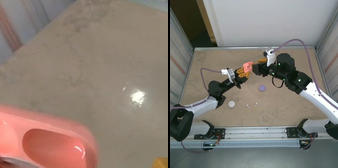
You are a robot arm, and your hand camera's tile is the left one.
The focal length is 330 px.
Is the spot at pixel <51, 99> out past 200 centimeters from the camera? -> No.
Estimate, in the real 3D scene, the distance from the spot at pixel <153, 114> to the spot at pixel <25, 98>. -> 25.6 centimeters.
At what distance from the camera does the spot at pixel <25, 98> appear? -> 66.5 centimeters.
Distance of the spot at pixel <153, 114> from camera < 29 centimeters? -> No.
